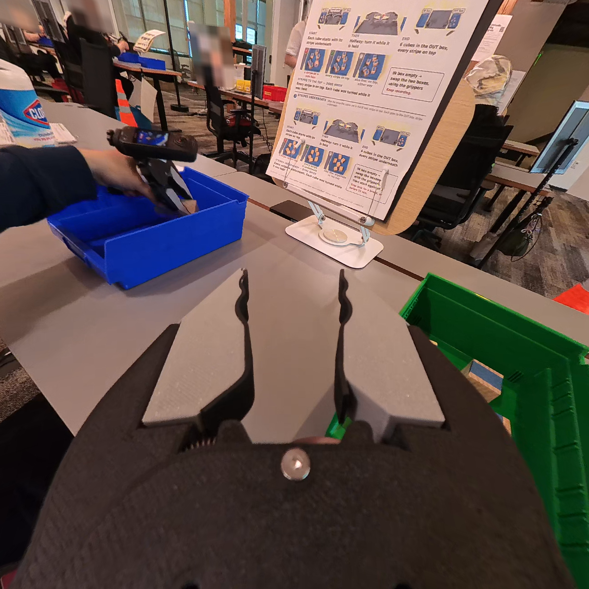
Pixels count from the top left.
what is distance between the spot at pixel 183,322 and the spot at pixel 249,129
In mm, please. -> 3291
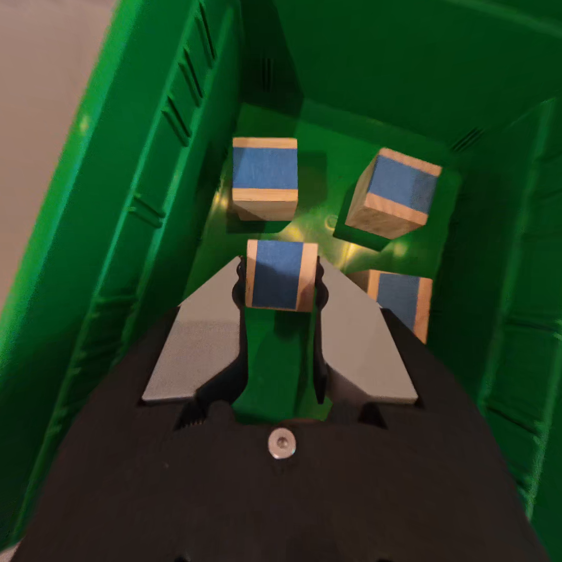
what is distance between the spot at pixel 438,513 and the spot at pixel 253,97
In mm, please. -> 236
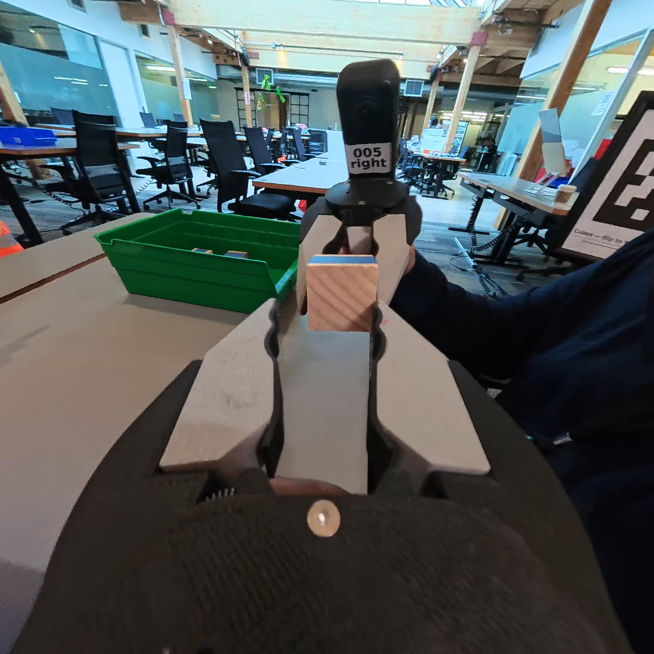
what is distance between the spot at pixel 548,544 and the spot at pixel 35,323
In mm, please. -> 583
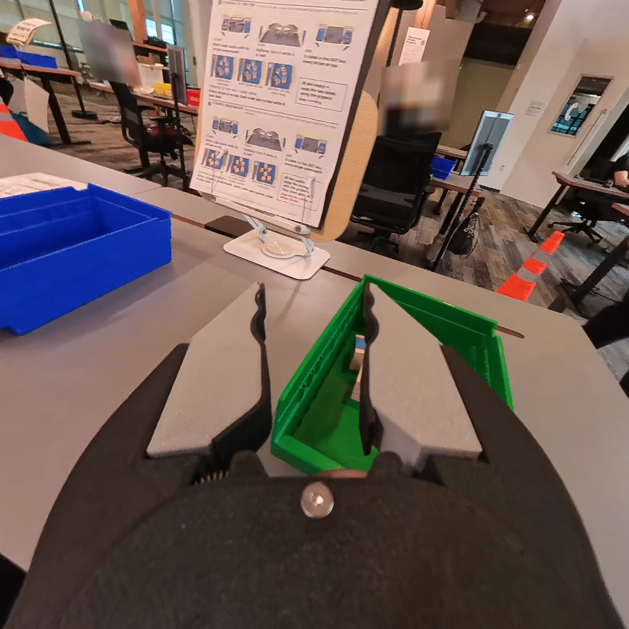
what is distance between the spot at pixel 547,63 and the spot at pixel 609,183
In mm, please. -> 2803
